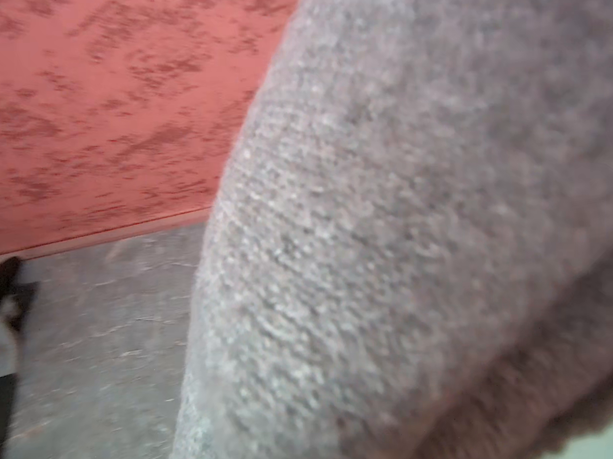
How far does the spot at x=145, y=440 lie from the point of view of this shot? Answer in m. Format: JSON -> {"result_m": 0.364}
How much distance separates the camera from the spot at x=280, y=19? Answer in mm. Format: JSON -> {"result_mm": 246}
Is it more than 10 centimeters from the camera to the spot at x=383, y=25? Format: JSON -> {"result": false}
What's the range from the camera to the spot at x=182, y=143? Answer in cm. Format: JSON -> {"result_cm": 35.7}
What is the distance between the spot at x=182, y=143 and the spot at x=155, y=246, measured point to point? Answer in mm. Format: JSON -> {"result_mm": 198}
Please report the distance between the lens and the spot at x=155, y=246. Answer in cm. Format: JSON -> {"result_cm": 49.3}
